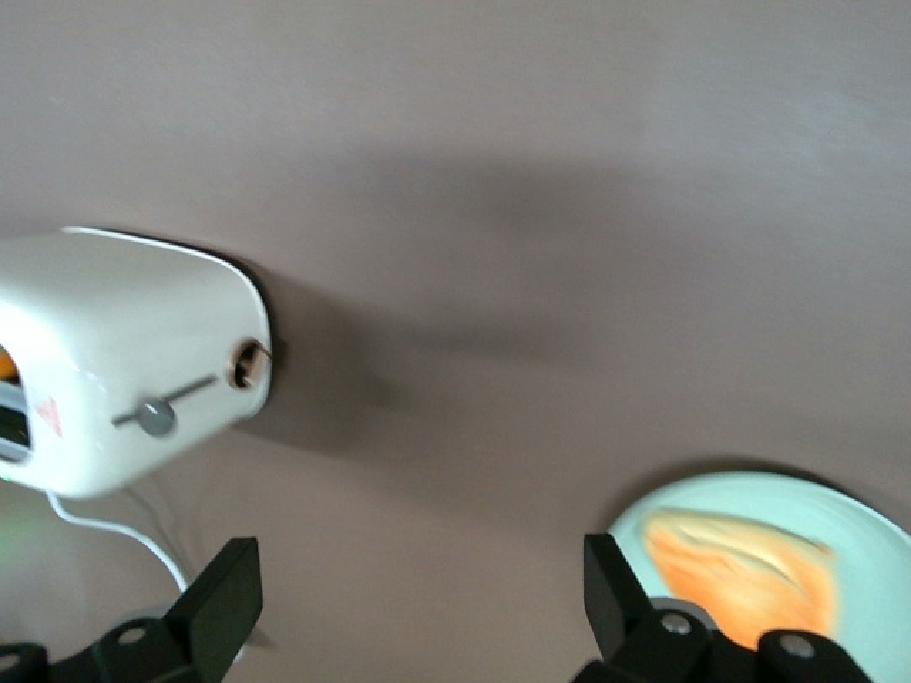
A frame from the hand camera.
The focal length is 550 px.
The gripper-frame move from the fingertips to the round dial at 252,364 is one hundred forty-five millimetres left, five millimetres up and two hundred forty-eight millimetres forward.
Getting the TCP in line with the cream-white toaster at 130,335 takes one hundred eighty-five millimetres left and thirty-six millimetres up.
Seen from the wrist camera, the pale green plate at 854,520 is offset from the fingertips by two hundred forty-two millimetres right.
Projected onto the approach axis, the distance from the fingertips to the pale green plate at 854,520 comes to one hundred sixty-one millimetres.
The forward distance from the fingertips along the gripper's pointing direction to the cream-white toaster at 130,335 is one hundred sixty-eight millimetres.
